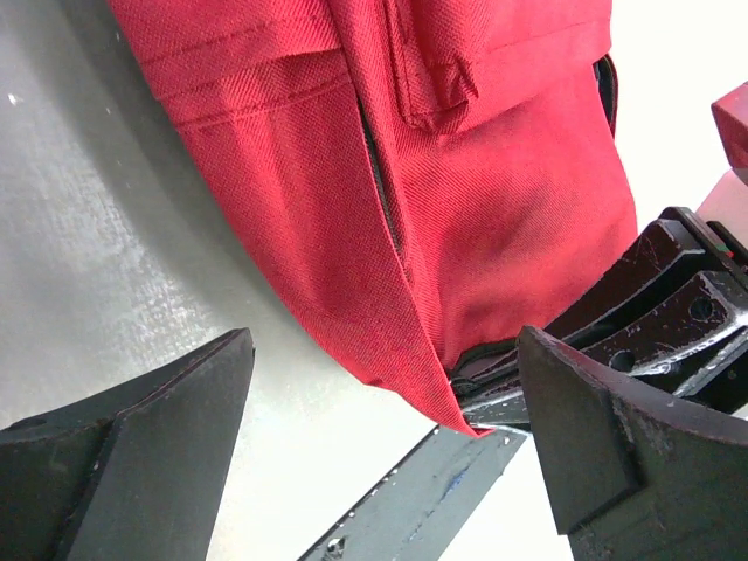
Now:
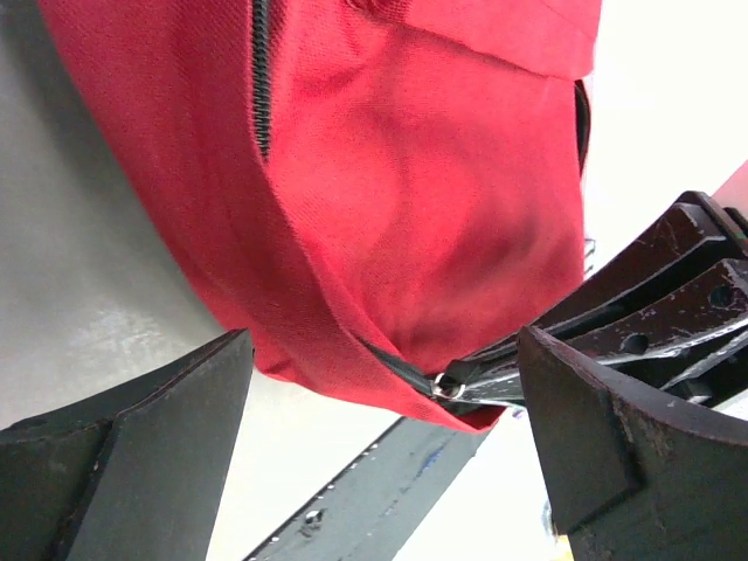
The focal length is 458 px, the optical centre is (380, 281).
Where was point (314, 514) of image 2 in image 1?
[336, 542]
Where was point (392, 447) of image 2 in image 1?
[413, 471]
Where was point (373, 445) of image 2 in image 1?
[393, 471]
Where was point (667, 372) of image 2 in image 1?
hidden
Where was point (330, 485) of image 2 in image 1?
[350, 513]
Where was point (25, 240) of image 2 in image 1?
[45, 303]
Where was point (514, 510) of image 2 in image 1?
[550, 527]
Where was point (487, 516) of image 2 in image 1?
[520, 534]
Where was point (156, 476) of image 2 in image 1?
on the gripper
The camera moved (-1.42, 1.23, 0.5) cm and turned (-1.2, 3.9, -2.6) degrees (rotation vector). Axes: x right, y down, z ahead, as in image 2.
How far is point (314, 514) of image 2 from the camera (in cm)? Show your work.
Same point in image 1: (336, 542)
Lens distortion: small
Without the rotation = (336, 542) rotated by (1.2, -3.9, 2.6) degrees = (293, 529)
Disparity in x = 293 - 314 = -21 px
Pixels from centre = 293 - 380 = -87 px
Depth = (focal length * move right - pixels from centre * move ahead) / disparity = (458 * (-1.42) - (-87) * 0.5) / (-21) = (-650.36 - (-43.5)) / (-21) = -606.86 / (-21) = 28.9 cm
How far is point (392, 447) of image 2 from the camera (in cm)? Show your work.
Same point in image 1: (413, 471)
Lens distortion: small
Without the rotation = (413, 471) rotated by (1.2, -3.9, 2.6) degrees = (373, 460)
Disparity in x = 373 - 392 = -19 px
Pixels from centre = 373 - 380 = -7 px
Depth = (focal length * move right - pixels from centre * move ahead) / disparity = (458 * (-1.42) - (-7) * 0.5) / (-19) = (-650.36 - (-3.5)) / (-19) = -646.86 / (-19) = 34.0 cm
